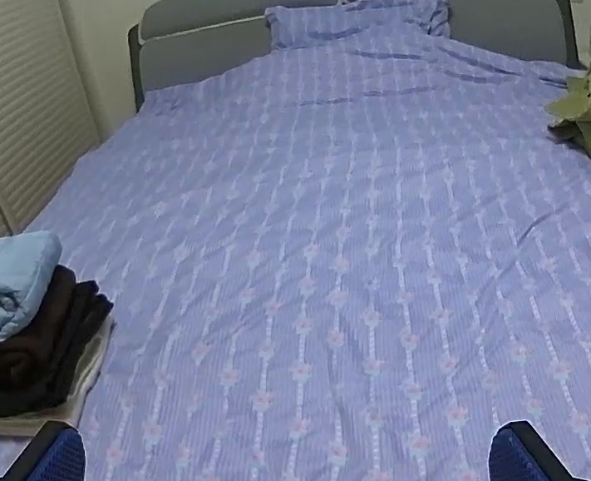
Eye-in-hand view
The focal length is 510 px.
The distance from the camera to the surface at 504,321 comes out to 0.7 metres.
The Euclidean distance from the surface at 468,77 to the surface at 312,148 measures 0.7 metres.
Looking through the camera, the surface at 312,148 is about 1.3 metres away.
